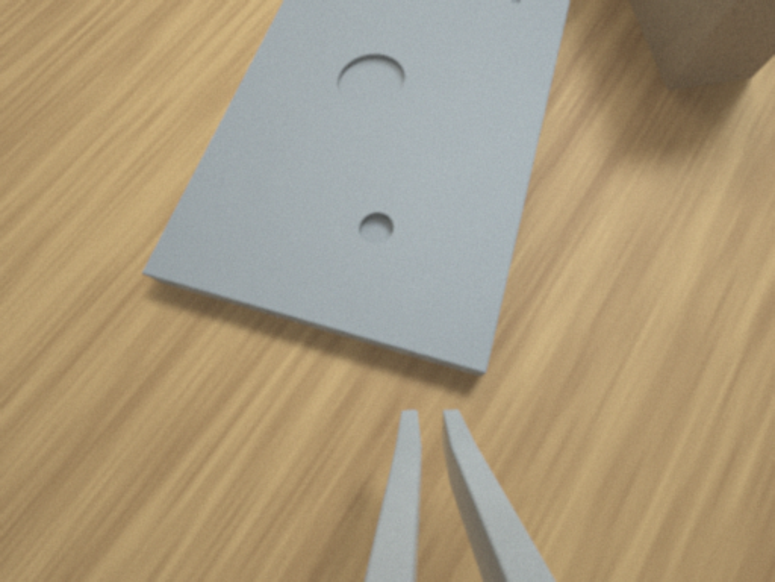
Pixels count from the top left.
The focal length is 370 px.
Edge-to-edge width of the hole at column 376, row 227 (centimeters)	1.6 cm
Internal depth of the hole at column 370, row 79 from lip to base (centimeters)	0.3 cm
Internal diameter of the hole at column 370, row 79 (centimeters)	3.5 cm
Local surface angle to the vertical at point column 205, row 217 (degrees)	90°
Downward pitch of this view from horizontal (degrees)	71°
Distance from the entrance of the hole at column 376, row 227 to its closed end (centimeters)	0.5 cm
